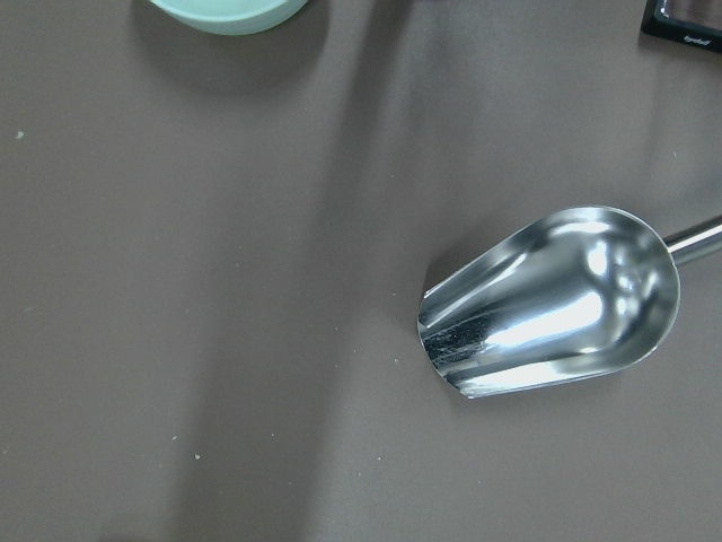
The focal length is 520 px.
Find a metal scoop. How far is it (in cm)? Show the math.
Position in the image: (553, 303)
Endpoints: (418, 324), (678, 274)
Size in the image = √((678 - 418)² + (324 - 274)²) = 265 px
Real size ≈ 15.1 cm
Distance from the camera = focal length · real size / size in the image = 520 · 15.1 / 265 = 29.6 cm
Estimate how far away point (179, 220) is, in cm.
34.8
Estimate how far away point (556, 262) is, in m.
0.318
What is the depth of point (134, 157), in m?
0.350
